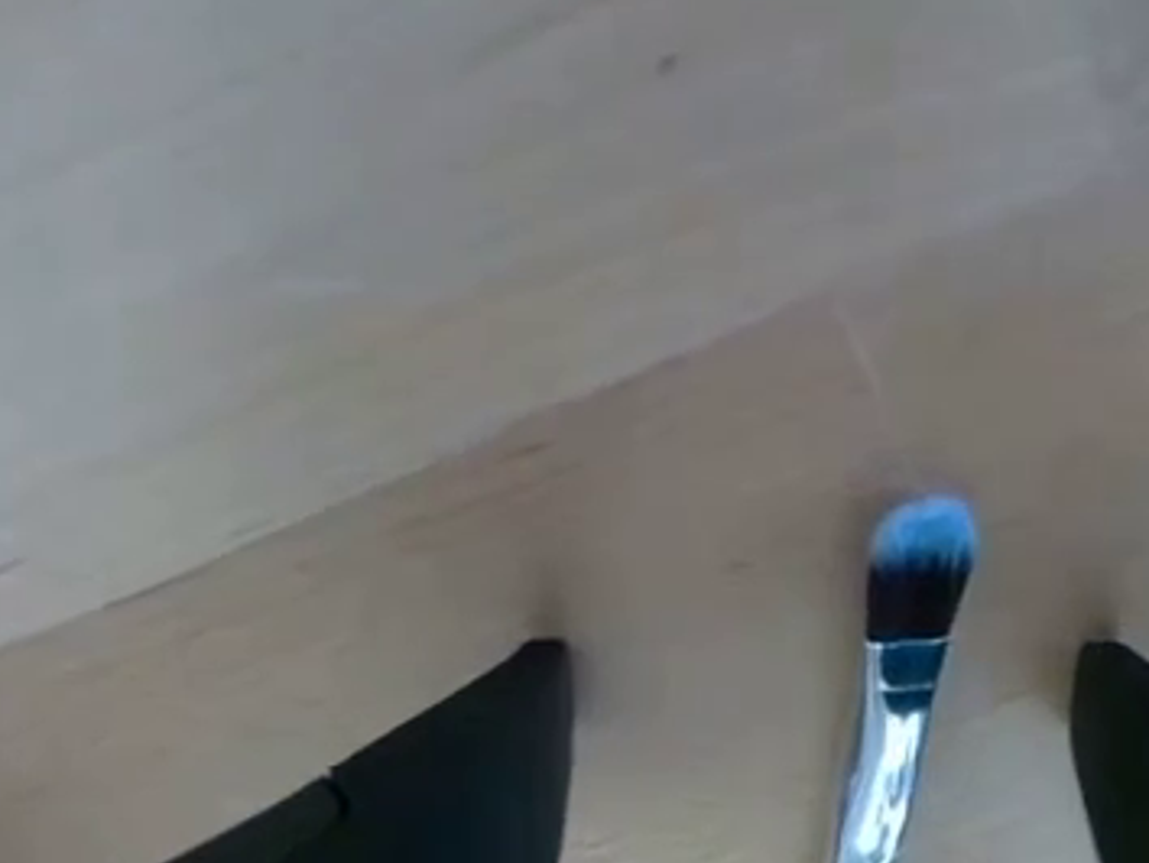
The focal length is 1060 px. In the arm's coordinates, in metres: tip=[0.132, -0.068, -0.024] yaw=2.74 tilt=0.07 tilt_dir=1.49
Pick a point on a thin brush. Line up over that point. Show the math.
Thin brush: at (923, 546)
Where the gripper would land: (836, 691)
Gap right in the image ≈ 0.006 m
Gap up in the image ≈ 0.020 m
Image right, in the arm's axes = (cos(yaw), sin(yaw)) = (cos(2.74), sin(2.74)) = (-0.920, 0.391)
Image up, in the arm's axes = (-sin(yaw), cos(yaw)) = (-0.391, -0.920)
Move = gap right × image right + gap up × image up = 0.006 × (-0.920, 0.391) + 0.020 × (-0.391, -0.920) = (-0.013, -0.016) m
Goal = tip + move = (0.132, -0.068) + (-0.013, -0.016) = (0.119, -0.084) m
Length of the move = √((-0.013)² + (-0.016)²) = 0.021 m
Lined up to begin with (within 0.02 m)? 0.021 ≥ 0.02, so no
